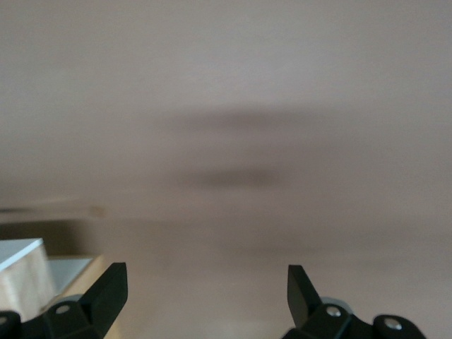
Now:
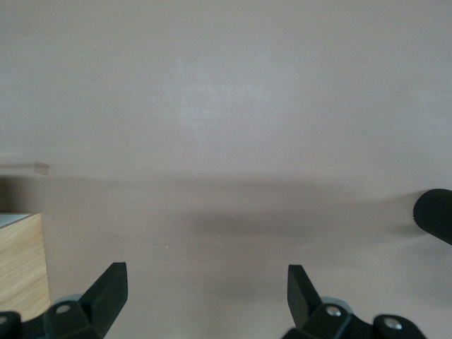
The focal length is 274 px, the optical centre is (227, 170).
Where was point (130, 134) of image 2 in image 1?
[190, 172]
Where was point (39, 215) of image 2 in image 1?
[101, 257]
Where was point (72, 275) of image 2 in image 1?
[140, 311]
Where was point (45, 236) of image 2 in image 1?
hidden
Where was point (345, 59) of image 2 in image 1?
out of view
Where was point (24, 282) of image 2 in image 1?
hidden
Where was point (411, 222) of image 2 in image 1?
out of view
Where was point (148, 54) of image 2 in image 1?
[205, 80]
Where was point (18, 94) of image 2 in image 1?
[64, 136]
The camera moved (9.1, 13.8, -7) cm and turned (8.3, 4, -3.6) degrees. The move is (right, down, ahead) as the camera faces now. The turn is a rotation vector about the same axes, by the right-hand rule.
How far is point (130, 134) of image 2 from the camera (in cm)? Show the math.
Same point in image 1: (190, 172)
Lens distortion: small
Corrected for the turn = (190, 172) rotated by (-8.3, -4, 3.6) degrees = (168, 209)
Parallax in y = 209 − 134 = 75 px
Pixels from centre = 209 − 170 = 39 px
Depth = (focal length × move down − pixels from centre × move ahead) / parallax = (274 × 13.8 − 39 × (-7)) / 75 = (3781.2 − (-273)) / 75 = 4054.2 / 75 = 54.1 cm
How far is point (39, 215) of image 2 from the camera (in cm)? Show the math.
Same point in image 1: (101, 257)
Lens distortion: small
Corrected for the turn = (101, 257) rotated by (-8.3, -4, 3.6) degrees = (62, 298)
Parallax in y = 298 − 215 = 83 px
Pixels from centre = 298 − 170 = 128 px
Depth = (focal length × move down − pixels from centre × move ahead) / parallax = (274 × 13.8 − 128 × (-7)) / 83 = (3781.2 − (-896)) / 83 = 4677.2 / 83 = 56.4 cm
